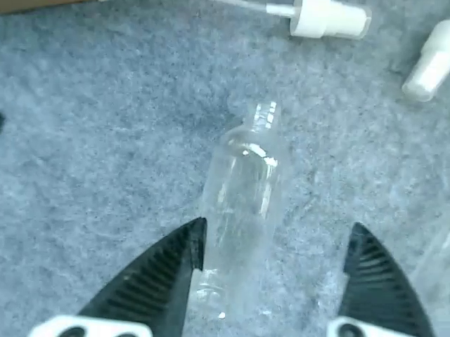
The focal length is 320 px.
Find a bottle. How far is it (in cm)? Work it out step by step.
Location: (241, 203)
Edges: (229, 320), (252, 112)
Span in the image = sqrt((252 - 229)^2 + (320 - 112)^2) = 209 px
True span: about 12.3 cm
Depth = focal length * true span / span in the image = 320 * 12.3 / 209 = 18.8 cm
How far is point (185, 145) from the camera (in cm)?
18.6
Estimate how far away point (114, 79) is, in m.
0.18
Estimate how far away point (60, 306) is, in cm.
18.1
